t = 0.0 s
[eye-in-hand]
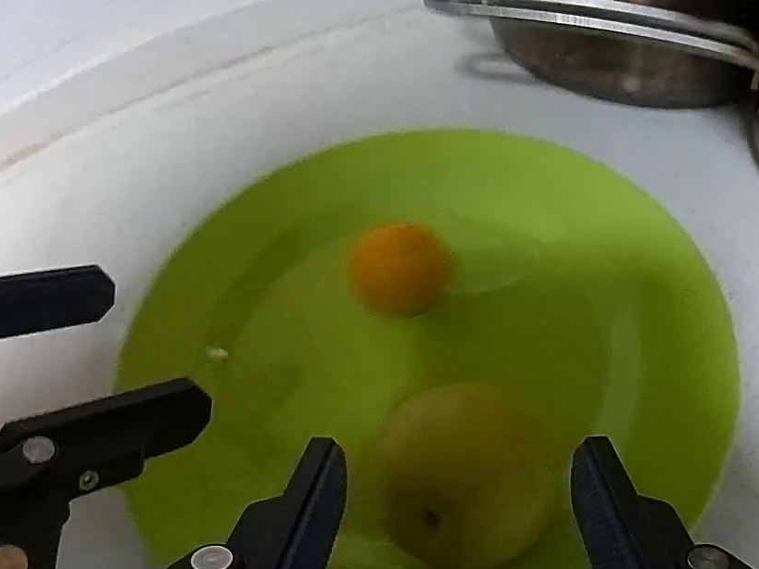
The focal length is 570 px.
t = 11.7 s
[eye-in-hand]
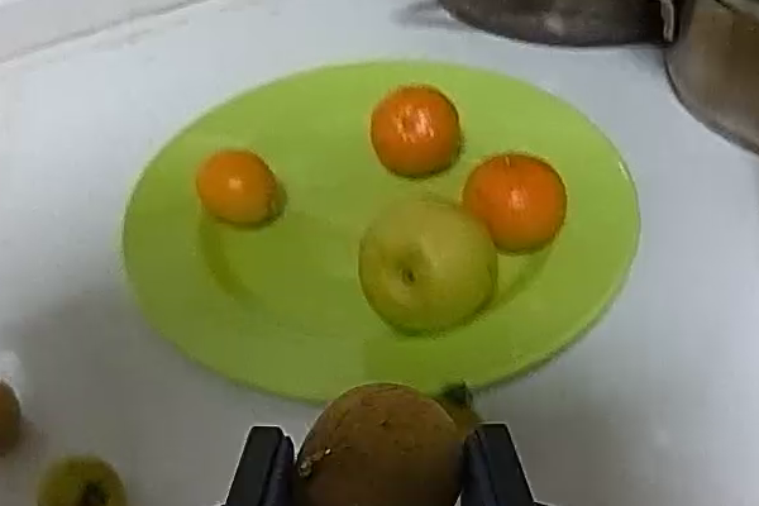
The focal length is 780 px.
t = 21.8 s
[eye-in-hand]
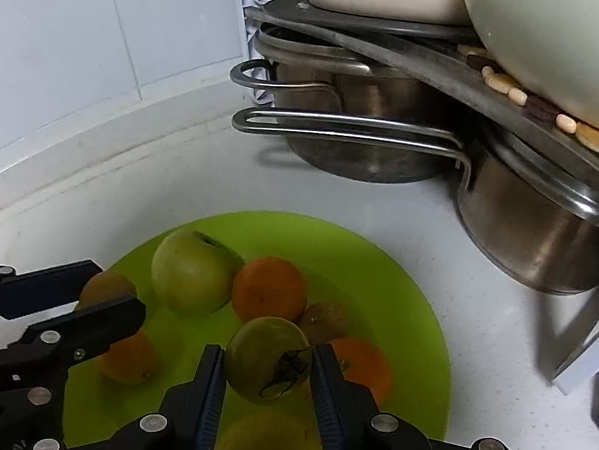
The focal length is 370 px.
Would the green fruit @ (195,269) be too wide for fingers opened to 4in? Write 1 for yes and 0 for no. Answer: 0
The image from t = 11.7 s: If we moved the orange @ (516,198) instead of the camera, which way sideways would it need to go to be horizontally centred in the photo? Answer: left
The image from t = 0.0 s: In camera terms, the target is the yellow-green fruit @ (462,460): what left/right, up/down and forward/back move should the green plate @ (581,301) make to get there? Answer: 1.8in left, 1.4in down, 3.2in back
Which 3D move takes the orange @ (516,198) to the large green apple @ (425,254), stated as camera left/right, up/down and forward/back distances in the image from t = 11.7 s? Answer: 1.5in left, 0.8in down, 1.5in back
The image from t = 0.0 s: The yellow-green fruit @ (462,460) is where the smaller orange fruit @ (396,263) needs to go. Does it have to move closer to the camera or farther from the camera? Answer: closer
